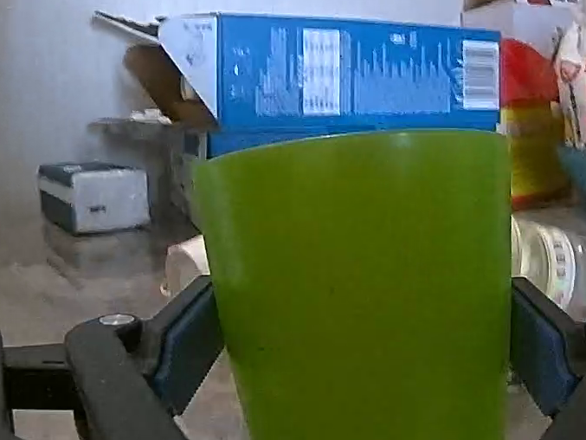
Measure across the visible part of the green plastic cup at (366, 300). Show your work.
Actual size ~ 5.8 cm
Endpoints: (216, 300), (511, 300)
Size in the image = 511 - 216 = 295 px
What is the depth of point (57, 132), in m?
0.70
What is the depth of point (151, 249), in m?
0.54
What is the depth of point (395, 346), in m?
0.11
